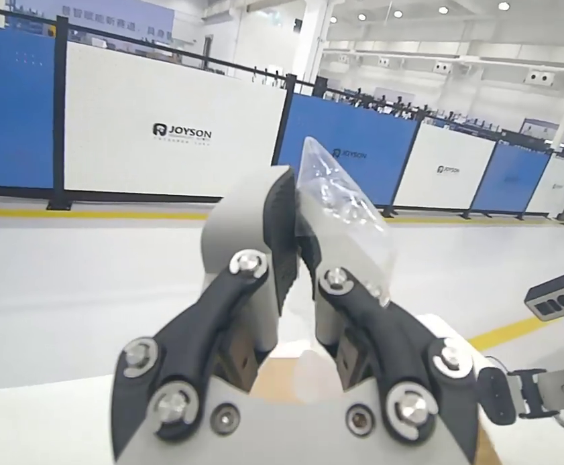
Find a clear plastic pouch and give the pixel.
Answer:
(344,216)

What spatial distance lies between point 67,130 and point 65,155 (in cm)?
15.7

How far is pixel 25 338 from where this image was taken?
1.242 meters

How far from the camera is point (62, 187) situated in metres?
2.075

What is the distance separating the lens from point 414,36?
718.2 centimetres

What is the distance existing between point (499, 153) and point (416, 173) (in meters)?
1.296

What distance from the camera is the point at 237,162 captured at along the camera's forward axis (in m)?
2.485

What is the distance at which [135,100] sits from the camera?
198.7 cm

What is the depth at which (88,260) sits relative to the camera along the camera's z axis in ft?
5.663

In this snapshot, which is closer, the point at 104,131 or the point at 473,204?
the point at 104,131

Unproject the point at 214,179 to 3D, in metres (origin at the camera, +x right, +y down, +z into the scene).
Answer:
(-0.524, -0.408, 2.483)

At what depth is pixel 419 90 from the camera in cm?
703.9

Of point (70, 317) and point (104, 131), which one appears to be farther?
point (104, 131)

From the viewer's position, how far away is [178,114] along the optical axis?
2135 mm

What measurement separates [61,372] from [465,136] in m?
3.807

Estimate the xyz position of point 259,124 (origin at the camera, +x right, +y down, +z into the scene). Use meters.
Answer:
(-0.174, -0.829, 2.397)

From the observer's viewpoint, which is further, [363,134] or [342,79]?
[342,79]

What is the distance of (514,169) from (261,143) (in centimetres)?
343.1
